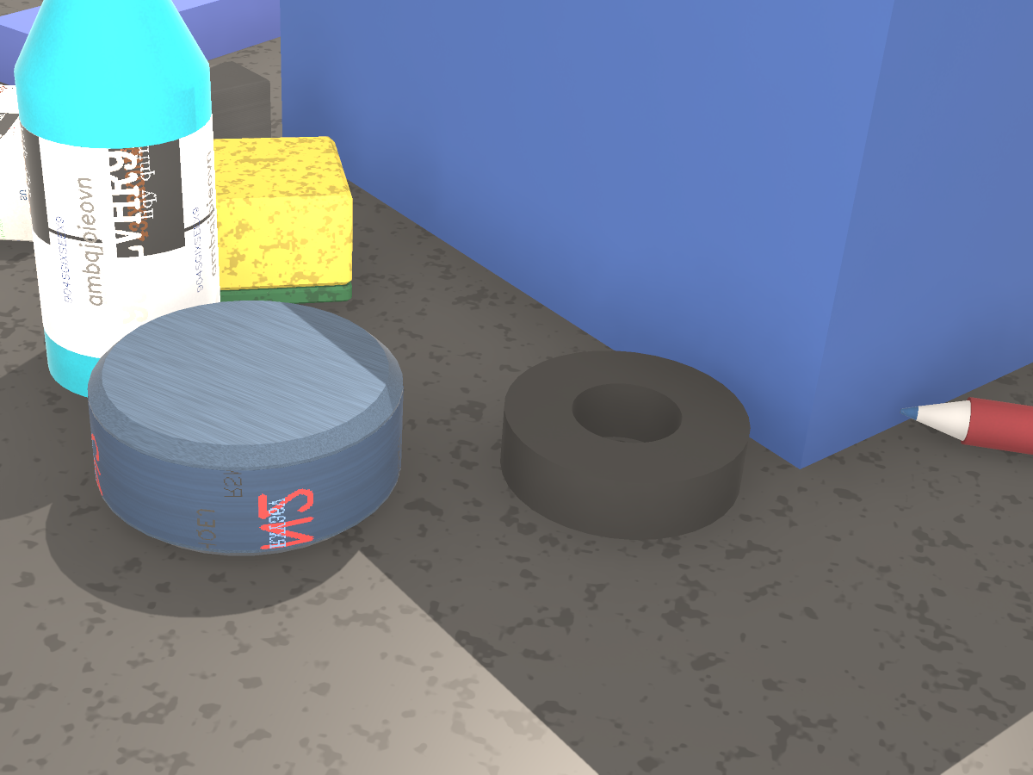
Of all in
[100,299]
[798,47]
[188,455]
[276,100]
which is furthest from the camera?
[276,100]

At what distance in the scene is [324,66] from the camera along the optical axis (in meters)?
0.587

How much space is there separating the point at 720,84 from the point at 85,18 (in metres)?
0.176

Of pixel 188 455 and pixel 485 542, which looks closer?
pixel 188 455

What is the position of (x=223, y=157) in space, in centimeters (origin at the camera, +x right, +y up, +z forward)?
(-10.2, 8.0, 50.9)

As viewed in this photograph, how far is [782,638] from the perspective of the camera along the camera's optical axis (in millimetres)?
370

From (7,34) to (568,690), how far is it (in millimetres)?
447

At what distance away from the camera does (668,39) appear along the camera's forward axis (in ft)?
1.409

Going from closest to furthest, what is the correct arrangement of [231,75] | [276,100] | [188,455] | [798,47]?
[188,455] < [798,47] < [231,75] < [276,100]

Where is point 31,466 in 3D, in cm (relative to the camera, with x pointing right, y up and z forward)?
(-13.7, -2.2, 41.2)

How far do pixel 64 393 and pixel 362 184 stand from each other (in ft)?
0.599

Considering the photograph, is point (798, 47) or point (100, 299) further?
point (100, 299)

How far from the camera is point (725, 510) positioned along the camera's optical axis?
1.356 feet

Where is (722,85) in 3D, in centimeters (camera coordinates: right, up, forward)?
(5.9, 8.6, 41.8)

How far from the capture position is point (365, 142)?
57.9 cm

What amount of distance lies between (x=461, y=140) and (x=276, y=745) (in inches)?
10.37

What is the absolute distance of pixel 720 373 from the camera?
45.3 centimetres

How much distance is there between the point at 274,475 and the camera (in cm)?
36.8

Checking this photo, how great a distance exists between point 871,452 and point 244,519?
0.194m

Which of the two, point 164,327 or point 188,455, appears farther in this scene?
point 164,327

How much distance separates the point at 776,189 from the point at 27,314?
0.249 m

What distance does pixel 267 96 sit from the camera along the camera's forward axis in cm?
56.8

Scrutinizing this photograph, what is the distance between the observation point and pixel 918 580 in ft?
1.293
